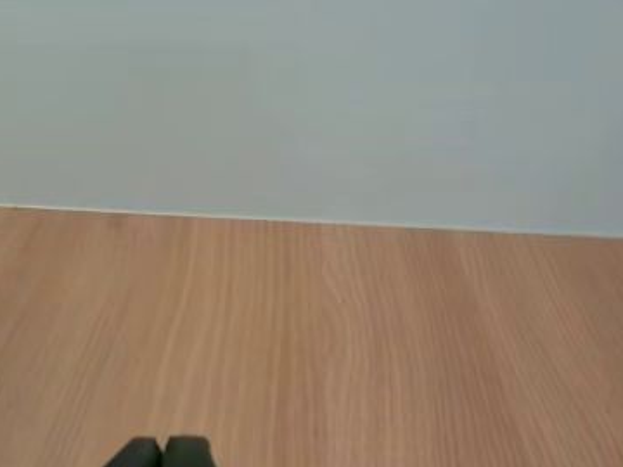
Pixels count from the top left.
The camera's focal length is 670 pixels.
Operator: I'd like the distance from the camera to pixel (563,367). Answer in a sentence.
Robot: In this image, the depth of pixel (563,367) is roughly 33.6 cm.
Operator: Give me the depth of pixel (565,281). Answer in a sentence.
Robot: Measured from the camera, pixel (565,281) is 40.1 cm away.
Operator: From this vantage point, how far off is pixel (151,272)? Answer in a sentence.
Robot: The distance from the camera to pixel (151,272) comes out to 37.6 cm.
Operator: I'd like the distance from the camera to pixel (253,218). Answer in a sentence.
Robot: From where the picture was taken, pixel (253,218) is about 43.6 cm away.
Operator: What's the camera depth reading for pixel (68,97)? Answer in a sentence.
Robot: Looking through the camera, pixel (68,97) is about 39.3 cm away.
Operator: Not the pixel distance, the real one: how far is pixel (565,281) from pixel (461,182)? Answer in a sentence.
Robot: Pixel (461,182) lies at a distance from pixel (565,281) of about 8.4 cm.
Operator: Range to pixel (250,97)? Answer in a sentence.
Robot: Seen from the camera, pixel (250,97) lies at a depth of 39.6 cm.
